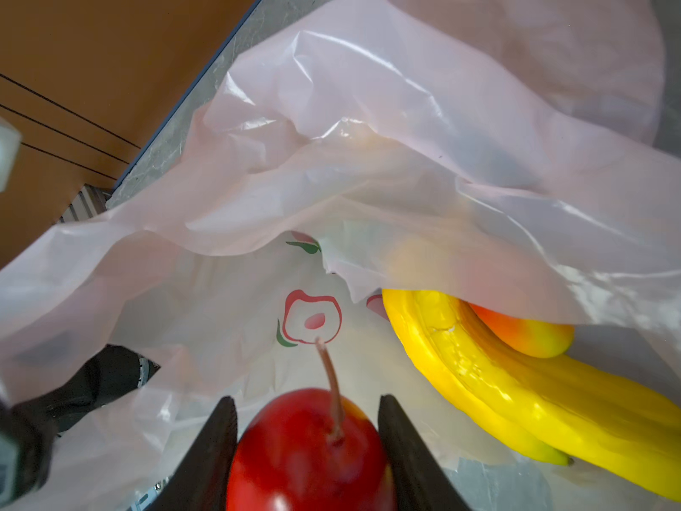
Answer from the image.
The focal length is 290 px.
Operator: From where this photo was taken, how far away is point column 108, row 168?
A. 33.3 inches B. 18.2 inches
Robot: B.
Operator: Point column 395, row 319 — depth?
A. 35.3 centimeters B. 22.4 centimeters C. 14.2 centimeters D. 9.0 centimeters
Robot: B.
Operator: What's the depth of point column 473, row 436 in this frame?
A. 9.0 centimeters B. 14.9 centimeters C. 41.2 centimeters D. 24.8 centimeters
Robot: D.
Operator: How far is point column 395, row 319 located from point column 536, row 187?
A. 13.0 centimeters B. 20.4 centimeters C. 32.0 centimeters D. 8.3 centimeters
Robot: A.
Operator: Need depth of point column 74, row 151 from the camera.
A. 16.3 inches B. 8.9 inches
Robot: A.
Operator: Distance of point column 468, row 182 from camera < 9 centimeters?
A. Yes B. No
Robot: B.
